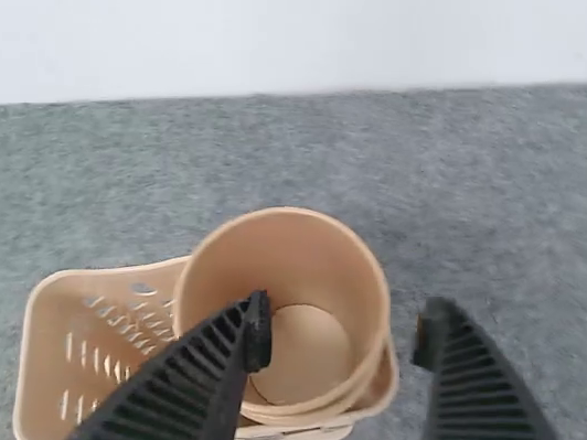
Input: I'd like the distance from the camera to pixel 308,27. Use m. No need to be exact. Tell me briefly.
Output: Its depth is about 0.40 m.
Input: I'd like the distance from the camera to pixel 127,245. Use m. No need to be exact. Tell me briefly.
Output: Its depth is about 0.41 m.
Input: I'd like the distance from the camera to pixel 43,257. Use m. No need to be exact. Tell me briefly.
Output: Its depth is about 0.40 m.
